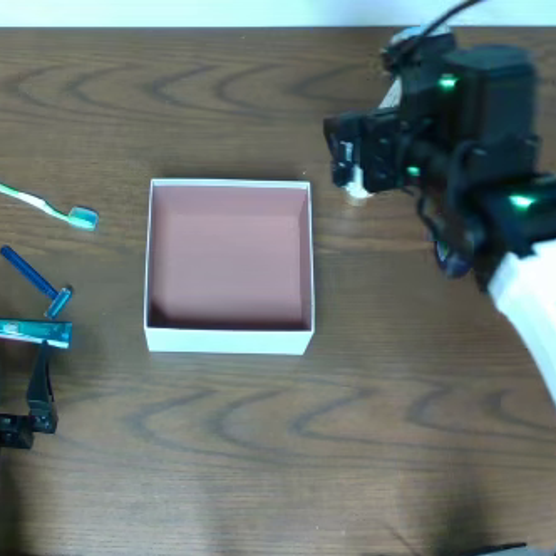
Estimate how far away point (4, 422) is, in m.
0.688
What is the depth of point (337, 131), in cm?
66.9
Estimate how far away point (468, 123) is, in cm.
55.3
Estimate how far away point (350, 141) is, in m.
0.676
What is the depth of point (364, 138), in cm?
66.3
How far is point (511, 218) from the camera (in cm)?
51.0
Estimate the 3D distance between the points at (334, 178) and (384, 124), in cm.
6.9
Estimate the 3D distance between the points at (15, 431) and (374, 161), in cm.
39.7
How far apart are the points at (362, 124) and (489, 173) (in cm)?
14.0
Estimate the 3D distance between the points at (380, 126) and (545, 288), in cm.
22.8
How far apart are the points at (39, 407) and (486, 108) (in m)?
0.449
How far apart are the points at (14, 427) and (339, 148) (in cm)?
38.2
